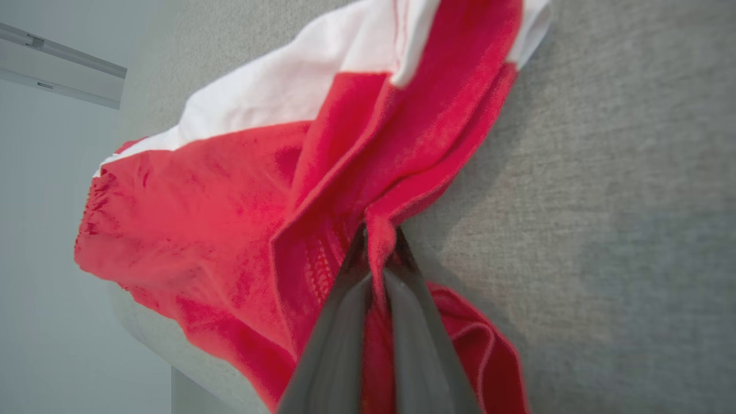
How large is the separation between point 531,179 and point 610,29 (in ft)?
0.128

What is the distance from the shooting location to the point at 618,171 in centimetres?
6.4

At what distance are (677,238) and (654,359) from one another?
0.092 ft

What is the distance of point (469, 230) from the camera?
0.084 meters

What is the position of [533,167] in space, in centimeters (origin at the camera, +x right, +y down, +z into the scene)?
(4.4, -1.0, 7.4)

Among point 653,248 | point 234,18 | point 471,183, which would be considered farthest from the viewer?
point 234,18

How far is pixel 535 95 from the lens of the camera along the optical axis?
0.074 metres

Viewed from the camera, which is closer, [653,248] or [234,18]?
[653,248]

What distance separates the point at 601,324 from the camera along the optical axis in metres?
0.066

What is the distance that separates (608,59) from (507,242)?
0.050 meters

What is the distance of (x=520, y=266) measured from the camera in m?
0.076

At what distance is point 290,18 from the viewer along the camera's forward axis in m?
0.138

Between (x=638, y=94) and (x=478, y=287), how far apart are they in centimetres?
6.1

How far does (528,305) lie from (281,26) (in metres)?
0.161

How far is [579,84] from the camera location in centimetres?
6.8

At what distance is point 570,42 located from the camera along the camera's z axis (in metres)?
0.069

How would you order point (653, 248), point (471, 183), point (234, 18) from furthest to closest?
point (234, 18) > point (471, 183) > point (653, 248)

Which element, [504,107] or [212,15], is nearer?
[504,107]

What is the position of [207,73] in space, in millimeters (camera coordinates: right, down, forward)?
(-111, -91, 194)

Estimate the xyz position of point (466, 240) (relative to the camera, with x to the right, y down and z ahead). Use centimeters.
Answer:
(3.0, 1.1, 8.5)

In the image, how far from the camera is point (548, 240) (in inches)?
2.85

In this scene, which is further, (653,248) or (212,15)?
(212,15)

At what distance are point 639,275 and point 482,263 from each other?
0.114ft
